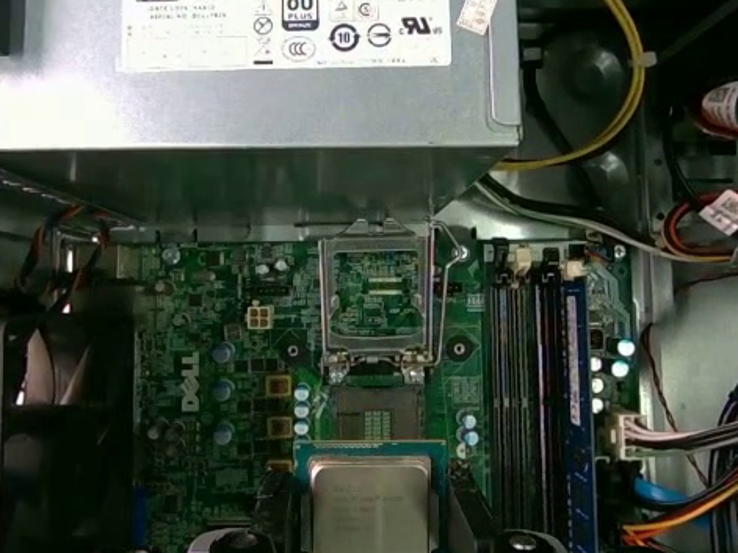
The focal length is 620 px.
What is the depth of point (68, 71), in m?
0.146
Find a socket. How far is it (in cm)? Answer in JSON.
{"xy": [375, 412], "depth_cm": 27.8}
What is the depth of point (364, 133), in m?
0.145
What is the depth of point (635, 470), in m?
0.260
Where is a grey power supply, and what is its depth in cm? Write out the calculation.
Location: (242, 24)
Endpoints: (22, 46), (516, 46)
Span in pixels = 516 − 22 = 494 px
Physical span ≈ 11.7 cm
Depth = focal length × physical span ÷ span in pixels = 620 × 11.7 ÷ 494 = 14.7 cm
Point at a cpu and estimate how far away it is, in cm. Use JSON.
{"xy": [369, 524], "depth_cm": 14.7}
